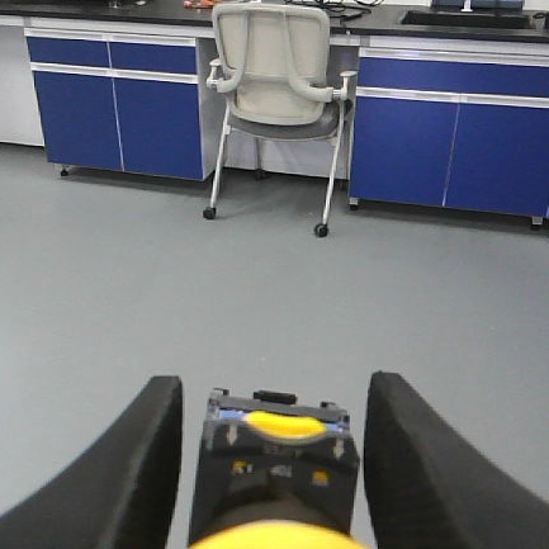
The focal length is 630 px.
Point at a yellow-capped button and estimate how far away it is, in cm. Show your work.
Position in the image: (288, 427)
Opposite edges: (243, 420), (325, 431)
Span in the image = √((325 − 243)² + (431 − 420)²) = 83 px
True span ≈ 1.5 cm
Depth = focal length × true span / span in the image = 630 × 1.5 / 83 = 11.4 cm
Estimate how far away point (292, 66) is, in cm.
227.5
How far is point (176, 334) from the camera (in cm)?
190.3
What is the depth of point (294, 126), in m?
2.426
